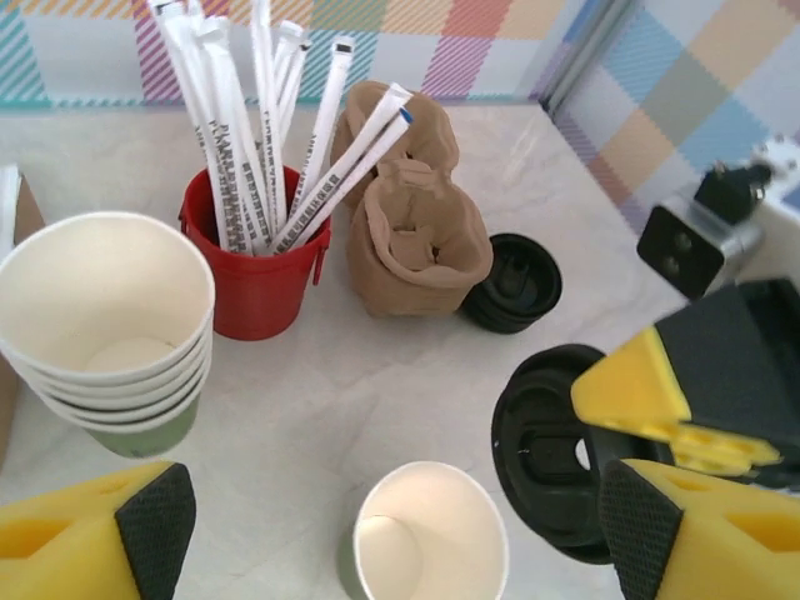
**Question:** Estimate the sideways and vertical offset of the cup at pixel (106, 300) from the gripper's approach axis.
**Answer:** Left 15.2 centimeters, down 4.0 centimeters.

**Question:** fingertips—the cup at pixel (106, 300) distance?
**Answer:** 22.7 centimeters.

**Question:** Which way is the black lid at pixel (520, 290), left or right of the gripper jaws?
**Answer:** Right.

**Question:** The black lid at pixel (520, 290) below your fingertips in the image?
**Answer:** No.

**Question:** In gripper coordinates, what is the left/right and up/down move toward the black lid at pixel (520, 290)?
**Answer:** Right 12.4 centimeters, down 12.7 centimeters.

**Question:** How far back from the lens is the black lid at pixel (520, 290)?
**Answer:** 47.5 centimeters.

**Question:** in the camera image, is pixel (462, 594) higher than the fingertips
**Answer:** No.

